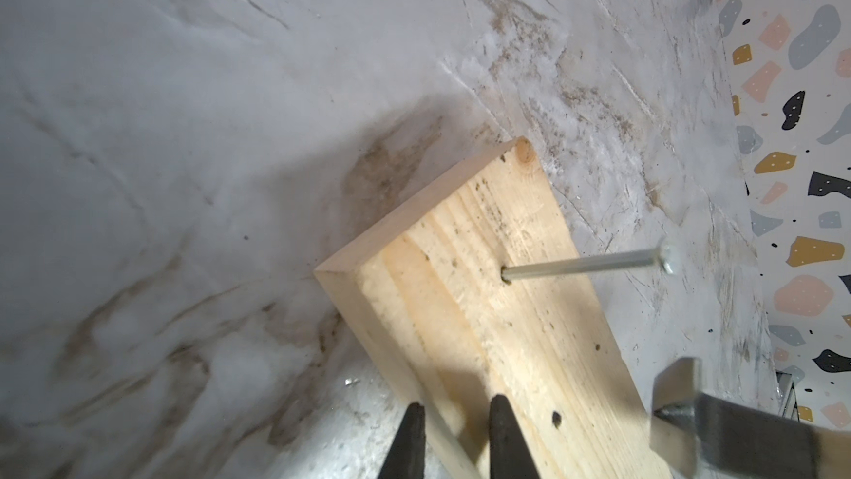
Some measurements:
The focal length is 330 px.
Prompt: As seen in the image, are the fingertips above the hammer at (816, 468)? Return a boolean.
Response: true

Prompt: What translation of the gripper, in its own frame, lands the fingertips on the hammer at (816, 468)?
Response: right by 13.2 centimetres, down by 3.4 centimetres and forward by 0.6 centimetres

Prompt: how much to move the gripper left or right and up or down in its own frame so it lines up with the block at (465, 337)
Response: right by 0.6 centimetres and up by 2.3 centimetres

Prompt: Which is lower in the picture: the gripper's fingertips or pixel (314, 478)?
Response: pixel (314, 478)

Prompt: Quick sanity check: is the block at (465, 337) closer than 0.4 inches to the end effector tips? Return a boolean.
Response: false

